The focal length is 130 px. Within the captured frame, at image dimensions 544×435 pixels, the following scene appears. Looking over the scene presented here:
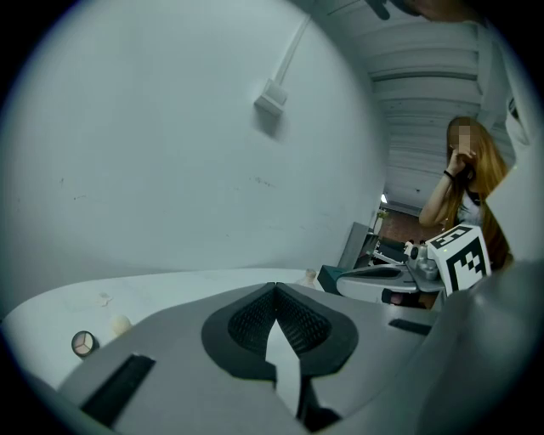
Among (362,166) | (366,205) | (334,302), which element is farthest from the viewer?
(366,205)

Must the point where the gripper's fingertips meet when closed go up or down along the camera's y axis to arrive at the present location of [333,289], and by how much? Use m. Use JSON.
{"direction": "down", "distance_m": 0.195}

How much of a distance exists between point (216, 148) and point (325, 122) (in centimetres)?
51.4

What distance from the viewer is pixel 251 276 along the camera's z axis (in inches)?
17.42

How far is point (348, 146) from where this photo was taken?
2.190ft

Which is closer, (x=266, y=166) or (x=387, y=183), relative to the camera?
(x=266, y=166)

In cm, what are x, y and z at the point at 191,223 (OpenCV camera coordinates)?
(-22.7, 1.6, 32.1)

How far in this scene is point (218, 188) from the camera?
33.9 cm

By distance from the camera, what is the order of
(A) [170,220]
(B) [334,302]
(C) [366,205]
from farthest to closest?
(C) [366,205], (A) [170,220], (B) [334,302]

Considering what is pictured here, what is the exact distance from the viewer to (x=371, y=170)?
1.020m

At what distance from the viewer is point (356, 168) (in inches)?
31.38

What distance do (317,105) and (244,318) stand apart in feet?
2.327

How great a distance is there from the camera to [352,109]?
605mm

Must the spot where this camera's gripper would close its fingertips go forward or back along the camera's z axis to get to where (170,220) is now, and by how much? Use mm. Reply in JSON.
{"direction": "forward", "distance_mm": 175}

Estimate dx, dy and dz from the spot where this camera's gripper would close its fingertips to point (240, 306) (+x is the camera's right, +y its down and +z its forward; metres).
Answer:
(-0.027, -0.002, -0.045)

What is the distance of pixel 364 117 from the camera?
0.724 meters

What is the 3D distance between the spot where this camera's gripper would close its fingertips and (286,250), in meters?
0.484

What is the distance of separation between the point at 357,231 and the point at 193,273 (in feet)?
3.833

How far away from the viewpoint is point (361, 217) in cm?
113.0

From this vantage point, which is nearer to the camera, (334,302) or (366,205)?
(334,302)

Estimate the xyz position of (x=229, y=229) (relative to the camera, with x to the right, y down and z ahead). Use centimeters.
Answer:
(-14.0, 3.7, 39.3)

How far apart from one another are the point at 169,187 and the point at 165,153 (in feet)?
0.277

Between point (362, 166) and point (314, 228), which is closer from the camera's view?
point (314, 228)

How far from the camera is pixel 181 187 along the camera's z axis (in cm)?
28.2

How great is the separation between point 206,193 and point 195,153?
10.9cm

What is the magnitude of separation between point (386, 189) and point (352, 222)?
421.2cm

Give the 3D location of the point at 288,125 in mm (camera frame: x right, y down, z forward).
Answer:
(54, -334, 401)
